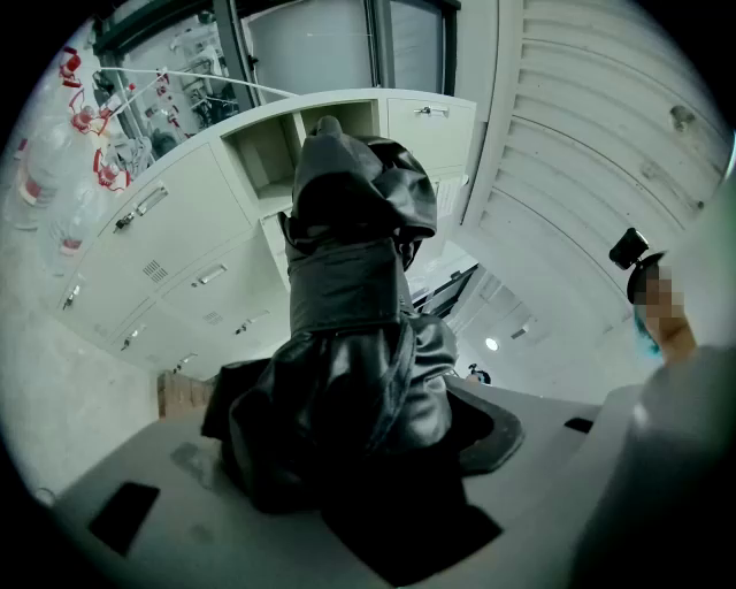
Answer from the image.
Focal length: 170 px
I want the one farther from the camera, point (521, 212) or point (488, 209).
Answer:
point (488, 209)
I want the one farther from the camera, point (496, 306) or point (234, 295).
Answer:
point (496, 306)
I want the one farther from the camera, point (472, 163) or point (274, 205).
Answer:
point (472, 163)
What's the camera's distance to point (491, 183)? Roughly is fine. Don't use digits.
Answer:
four feet
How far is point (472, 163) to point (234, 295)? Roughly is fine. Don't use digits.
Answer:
six feet
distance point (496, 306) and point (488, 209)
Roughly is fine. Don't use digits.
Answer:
eleven feet
